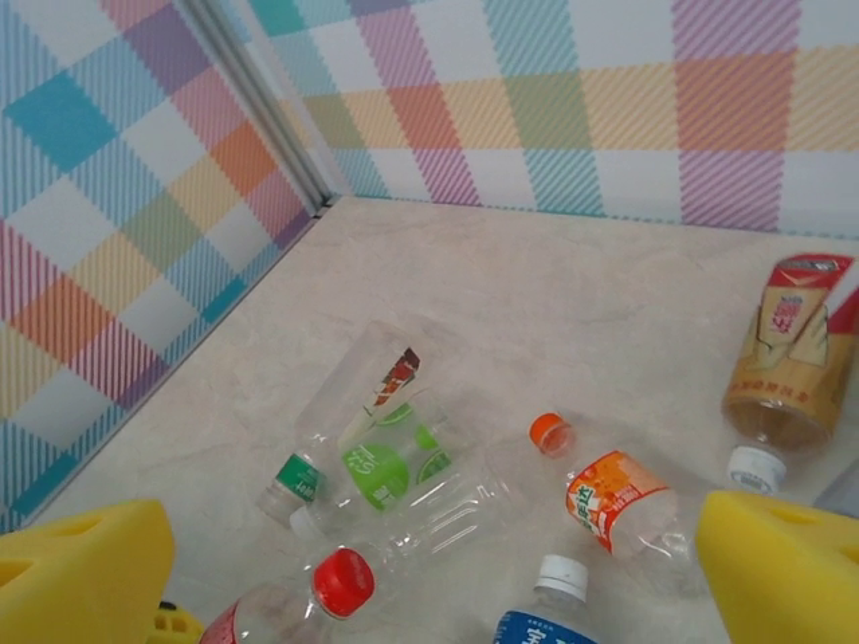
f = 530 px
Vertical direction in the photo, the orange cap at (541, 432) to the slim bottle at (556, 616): down.
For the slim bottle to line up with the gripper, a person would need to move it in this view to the left.
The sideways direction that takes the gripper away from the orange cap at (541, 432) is left.
